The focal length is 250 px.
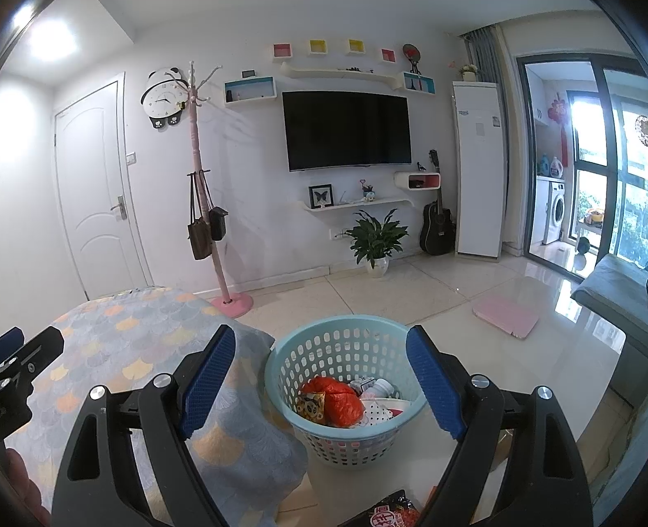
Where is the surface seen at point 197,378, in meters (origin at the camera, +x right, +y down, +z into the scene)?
(-0.041, 0.037, 0.068)

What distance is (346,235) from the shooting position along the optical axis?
6.940ft

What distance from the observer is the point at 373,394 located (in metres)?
0.42

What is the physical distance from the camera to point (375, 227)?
6.345 feet

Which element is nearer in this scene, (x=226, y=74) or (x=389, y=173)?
(x=226, y=74)

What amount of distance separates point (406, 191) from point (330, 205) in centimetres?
73.2

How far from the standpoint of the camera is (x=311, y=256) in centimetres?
209.6

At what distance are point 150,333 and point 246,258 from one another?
1.64 m

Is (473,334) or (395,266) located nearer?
(473,334)

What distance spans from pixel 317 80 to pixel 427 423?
2.13m

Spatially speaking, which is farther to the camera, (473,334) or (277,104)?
(277,104)

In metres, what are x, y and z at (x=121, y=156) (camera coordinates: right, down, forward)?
(-1.573, -0.836, 1.367)

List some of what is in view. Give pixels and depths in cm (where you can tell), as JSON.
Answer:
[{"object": "red crumpled bag", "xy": [338, 399], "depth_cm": 39.6}, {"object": "pink coat stand", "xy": [200, 183], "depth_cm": 143.2}, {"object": "yellow wrapper", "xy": [311, 405], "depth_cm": 40.0}, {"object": "pink mat", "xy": [506, 316], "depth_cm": 75.2}, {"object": "light blue plastic basket", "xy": [344, 327], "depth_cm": 48.7}, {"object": "grey sofa", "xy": [611, 294]}]

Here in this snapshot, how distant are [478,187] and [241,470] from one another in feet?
8.00

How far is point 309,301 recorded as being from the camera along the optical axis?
1.81m

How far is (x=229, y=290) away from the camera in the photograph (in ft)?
6.49

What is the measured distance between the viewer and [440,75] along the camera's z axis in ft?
5.90

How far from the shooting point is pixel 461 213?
2083 millimetres
